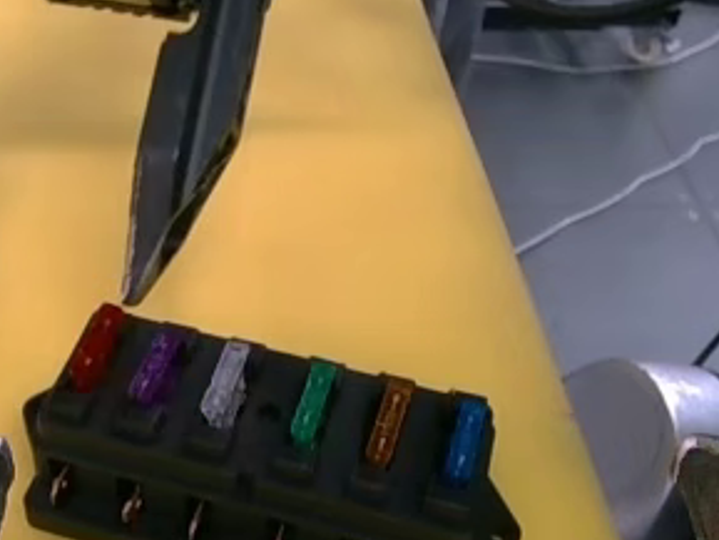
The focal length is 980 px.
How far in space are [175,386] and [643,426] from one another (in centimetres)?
28.3

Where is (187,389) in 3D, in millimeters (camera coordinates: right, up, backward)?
(-35, -25, -197)

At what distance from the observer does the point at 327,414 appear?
0.641ft

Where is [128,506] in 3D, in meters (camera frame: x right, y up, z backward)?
(-0.048, -0.049, -0.195)

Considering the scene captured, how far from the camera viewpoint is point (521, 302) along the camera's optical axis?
0.275 meters

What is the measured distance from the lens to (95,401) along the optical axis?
0.192 m

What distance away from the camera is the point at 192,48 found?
0.205 metres

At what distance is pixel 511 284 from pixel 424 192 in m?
0.044

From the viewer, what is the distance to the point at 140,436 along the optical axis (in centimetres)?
18.5

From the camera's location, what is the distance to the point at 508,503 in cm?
22.6

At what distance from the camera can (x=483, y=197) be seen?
0.308m

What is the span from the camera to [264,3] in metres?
0.213

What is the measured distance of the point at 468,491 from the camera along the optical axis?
18.7 centimetres

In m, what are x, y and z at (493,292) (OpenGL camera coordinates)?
(0.036, -0.007, -0.277)

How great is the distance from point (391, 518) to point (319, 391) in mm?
30
